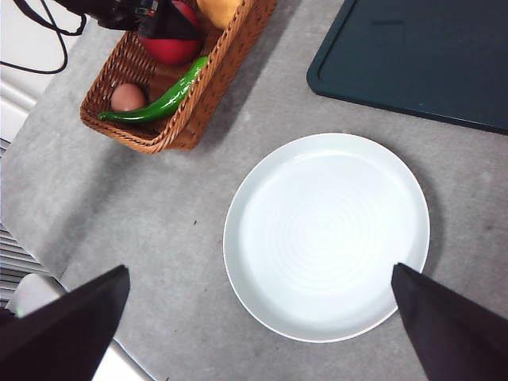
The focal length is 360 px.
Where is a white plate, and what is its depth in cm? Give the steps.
Position in the image: (325, 234)
Edges: (265, 326), (385, 148)
Apparent size = √((385 − 265)² + (326 − 148)²) = 215 px
Physical size ≈ 18.3 cm
Depth = focal length × physical size ÷ apparent size = 360 × 18.3 ÷ 215 = 30.6 cm
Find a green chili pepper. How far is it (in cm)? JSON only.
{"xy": [158, 104], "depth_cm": 44.8}
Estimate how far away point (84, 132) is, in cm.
57.4
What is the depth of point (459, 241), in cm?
27.3
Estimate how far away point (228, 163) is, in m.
0.408
